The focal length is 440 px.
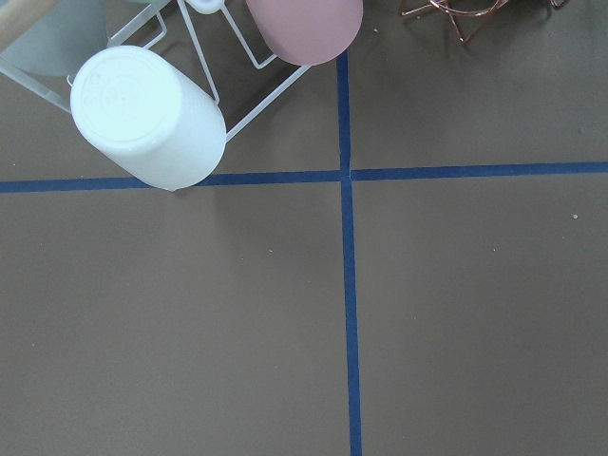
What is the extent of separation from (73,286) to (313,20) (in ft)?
0.954

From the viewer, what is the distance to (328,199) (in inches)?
14.99

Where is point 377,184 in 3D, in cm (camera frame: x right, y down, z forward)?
(6.3, -4.0, 38.1)

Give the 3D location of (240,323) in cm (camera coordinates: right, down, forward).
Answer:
(-5.4, 7.9, 37.8)

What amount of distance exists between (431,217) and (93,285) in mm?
296

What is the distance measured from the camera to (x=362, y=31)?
1.263 ft

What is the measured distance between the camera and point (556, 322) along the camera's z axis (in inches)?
14.84

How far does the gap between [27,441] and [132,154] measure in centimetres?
30.4

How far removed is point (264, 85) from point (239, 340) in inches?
8.71

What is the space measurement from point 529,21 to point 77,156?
0.411m

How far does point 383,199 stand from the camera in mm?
381

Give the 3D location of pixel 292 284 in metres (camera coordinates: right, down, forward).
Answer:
(-0.011, 0.046, 0.379)

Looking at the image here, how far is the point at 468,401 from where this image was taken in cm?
37.5

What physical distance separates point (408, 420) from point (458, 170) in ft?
0.714

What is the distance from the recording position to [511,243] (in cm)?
37.9

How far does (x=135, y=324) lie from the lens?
14.89 inches

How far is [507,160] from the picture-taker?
38.1 cm

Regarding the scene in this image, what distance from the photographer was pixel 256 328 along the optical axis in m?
0.378
